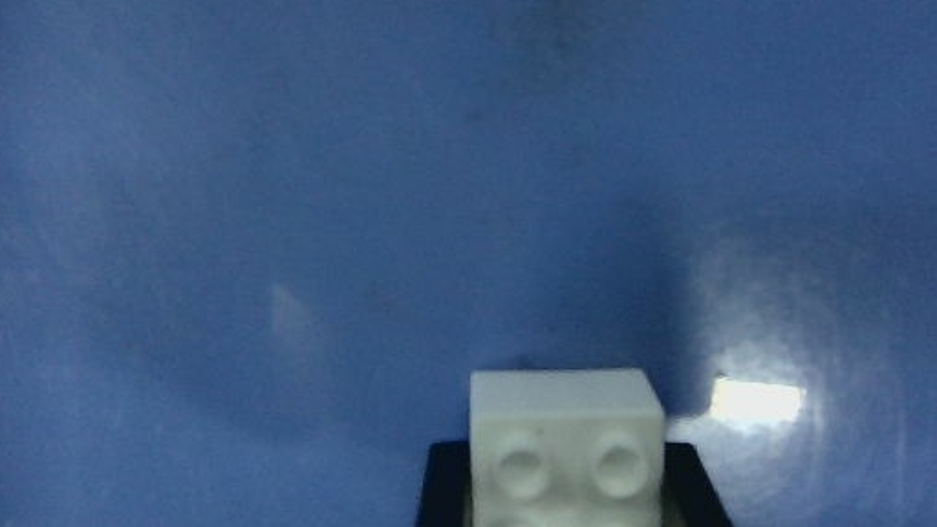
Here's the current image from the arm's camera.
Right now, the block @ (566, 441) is 1.2 inches from the gripper tips.
